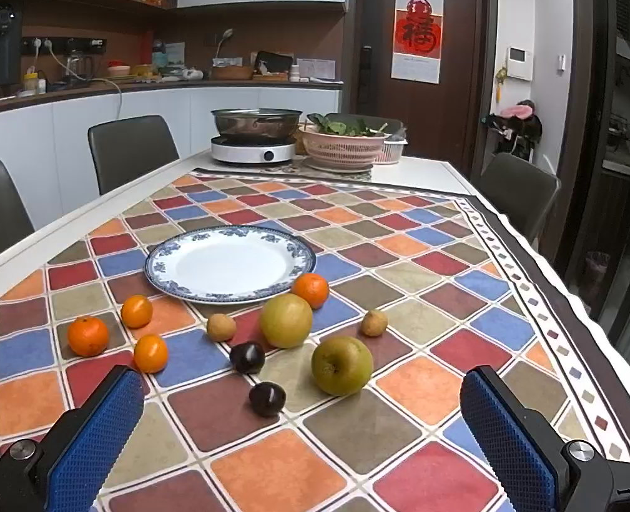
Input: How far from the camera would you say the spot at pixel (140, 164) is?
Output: 108.3 cm
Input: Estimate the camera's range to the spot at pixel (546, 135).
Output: 188.1 cm
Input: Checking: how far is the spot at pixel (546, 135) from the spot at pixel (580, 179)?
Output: 35.2 cm
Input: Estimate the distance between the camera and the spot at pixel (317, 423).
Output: 27.1 cm
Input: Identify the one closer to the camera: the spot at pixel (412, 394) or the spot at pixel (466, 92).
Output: The spot at pixel (412, 394)
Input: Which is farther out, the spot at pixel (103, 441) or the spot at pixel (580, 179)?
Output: The spot at pixel (580, 179)
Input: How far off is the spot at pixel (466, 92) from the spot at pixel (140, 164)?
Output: 218.5 cm
